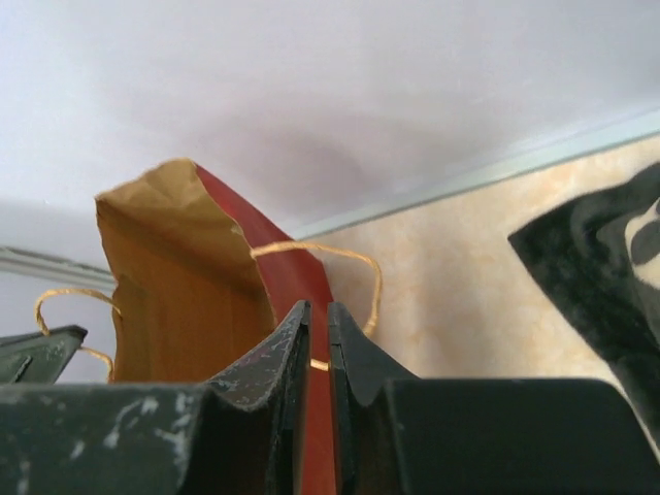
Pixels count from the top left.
how far is it the bag at (165,299) to pixel (130,85)
In m, please. No need to be exact.

0.20 m

Say the depth of pixel (651,202). In m, please. No need to be exact.

0.29 m

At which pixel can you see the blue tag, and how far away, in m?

can't see any blue tag

